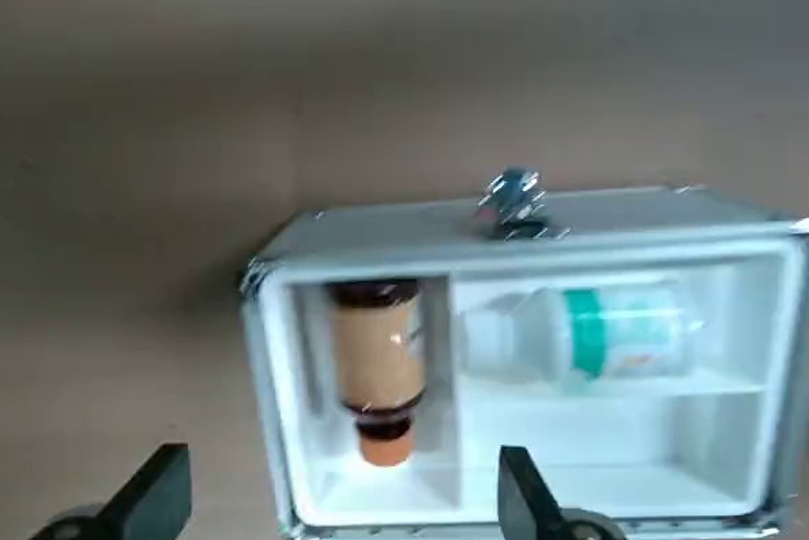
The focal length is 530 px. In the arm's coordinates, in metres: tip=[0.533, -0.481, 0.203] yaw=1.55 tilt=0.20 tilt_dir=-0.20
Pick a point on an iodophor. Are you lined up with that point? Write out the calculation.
Iodophor: at (382, 349)
Going straight down, the gripper lands at: (366, 337)
Gap right in the image ≈ 0.007 m
Gap up in the image ≈ -0.007 m
Image right, in the arm's axes = (cos(yaw), sin(yaw)) = (cos(1.55), sin(1.55)) = (0.021, 1.000)
Image up, in the arm's axes = (-sin(yaw), cos(yaw)) = (-1.000, 0.021)
Move = gap right × image right + gap up × image up = 0.007 × (0.021, 1.000) + (-0.007) × (-1.000, 0.021) = (0.007, 0.007) m
Goal = tip + move = (0.533, -0.481) + (0.007, 0.007) = (0.540, -0.474) m
Distance to move = √(0.007² + 0.007²) = 0.010 m
Lined up (within 0.02 m)? 0.010 < 0.02, so yes
